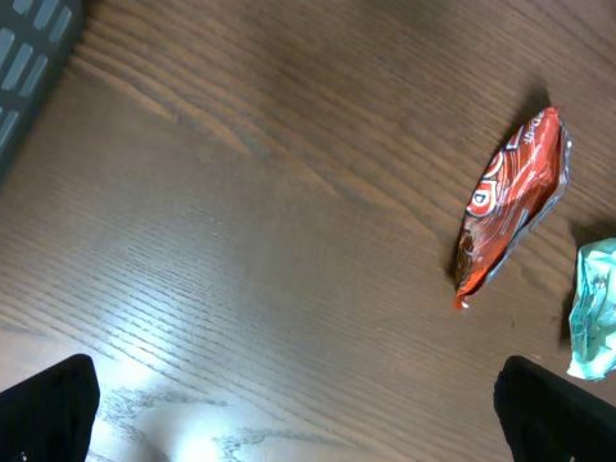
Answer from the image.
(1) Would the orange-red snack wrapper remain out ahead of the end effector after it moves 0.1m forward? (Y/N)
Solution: Y
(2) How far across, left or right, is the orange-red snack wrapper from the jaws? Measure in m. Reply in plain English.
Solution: The off-center distance of the orange-red snack wrapper from the gripper centerline is 0.174m right.
